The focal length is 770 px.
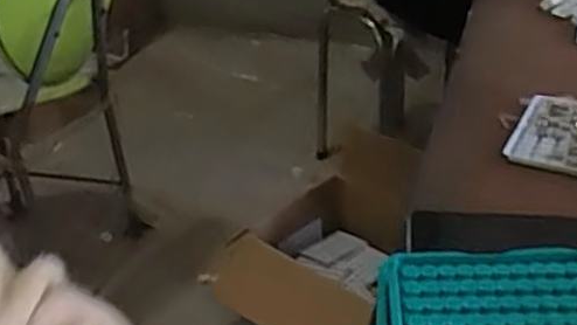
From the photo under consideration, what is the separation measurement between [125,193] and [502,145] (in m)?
1.415

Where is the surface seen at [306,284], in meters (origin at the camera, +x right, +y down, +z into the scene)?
(0.038, 0.254, 1.615)

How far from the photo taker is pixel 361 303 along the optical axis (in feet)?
5.005

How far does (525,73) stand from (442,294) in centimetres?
58.7

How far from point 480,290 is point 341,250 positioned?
127.3cm

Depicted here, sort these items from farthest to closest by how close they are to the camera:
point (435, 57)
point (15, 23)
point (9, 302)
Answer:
point (435, 57) → point (15, 23) → point (9, 302)

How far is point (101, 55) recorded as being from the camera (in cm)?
177.3

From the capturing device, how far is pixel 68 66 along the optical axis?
5.188 ft

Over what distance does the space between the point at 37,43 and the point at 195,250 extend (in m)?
0.688

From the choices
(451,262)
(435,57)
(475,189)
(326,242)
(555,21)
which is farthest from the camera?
(435,57)

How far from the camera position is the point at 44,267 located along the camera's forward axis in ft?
1.242

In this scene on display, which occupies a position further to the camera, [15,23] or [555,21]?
[15,23]

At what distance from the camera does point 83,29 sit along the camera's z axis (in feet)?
5.089

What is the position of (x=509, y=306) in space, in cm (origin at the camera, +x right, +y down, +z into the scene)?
(13.5, 8.8, 47.0)

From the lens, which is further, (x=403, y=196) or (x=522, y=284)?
(x=403, y=196)

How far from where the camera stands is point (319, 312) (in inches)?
62.98

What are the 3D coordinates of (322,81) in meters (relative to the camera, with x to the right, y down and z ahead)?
(0.113, -0.266, 2.523)

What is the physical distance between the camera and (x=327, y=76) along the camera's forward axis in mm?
2475

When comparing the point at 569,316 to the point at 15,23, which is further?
the point at 15,23

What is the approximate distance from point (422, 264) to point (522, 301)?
0.067 meters

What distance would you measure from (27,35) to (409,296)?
3.498ft

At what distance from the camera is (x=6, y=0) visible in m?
1.316

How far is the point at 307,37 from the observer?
2.823 meters
